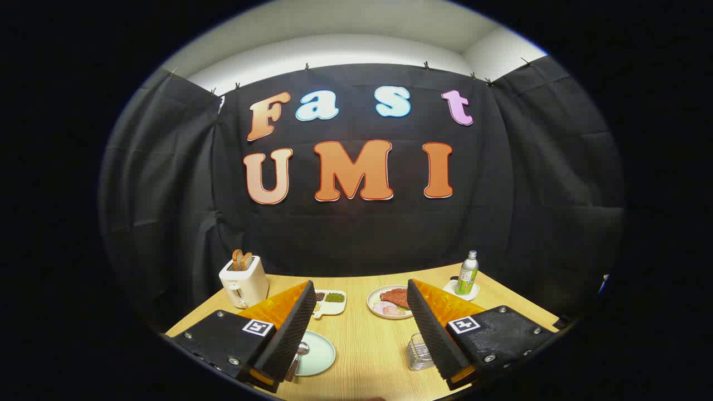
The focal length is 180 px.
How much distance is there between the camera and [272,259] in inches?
36.51

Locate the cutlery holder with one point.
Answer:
(419, 352)

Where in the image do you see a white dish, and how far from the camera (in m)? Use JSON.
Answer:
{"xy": [384, 303], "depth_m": 0.530}

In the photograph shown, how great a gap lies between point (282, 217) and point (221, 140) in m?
0.727

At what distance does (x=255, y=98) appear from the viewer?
0.809 meters

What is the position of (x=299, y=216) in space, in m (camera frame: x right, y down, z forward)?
(-0.319, 0.053, 0.898)

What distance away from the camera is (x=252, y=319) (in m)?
0.066

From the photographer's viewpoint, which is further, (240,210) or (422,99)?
(240,210)

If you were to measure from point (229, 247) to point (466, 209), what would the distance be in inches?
56.58

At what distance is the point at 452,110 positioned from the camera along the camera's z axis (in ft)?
2.785

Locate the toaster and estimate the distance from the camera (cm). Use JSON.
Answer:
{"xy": [243, 281], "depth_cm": 43.4}

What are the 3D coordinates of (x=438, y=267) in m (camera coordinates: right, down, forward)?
(0.400, 0.356, 0.844)

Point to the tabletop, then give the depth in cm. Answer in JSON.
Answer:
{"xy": [362, 340], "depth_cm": 36.8}

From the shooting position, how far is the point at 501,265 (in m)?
0.916

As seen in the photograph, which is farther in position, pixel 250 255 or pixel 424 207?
pixel 424 207

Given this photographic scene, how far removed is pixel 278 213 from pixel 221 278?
1.755 ft

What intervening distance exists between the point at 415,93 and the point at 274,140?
2.811 ft

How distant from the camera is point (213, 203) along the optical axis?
88.3 cm

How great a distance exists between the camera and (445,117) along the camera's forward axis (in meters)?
0.845

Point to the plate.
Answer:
[317,353]

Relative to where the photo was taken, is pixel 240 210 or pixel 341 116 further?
pixel 240 210

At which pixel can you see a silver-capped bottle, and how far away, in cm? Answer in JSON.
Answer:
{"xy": [467, 274], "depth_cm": 51.5}

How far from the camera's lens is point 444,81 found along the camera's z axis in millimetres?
817
